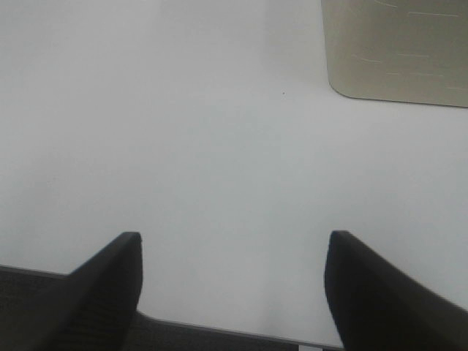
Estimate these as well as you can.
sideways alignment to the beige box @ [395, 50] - right by 179 mm
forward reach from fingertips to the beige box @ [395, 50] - 307 mm
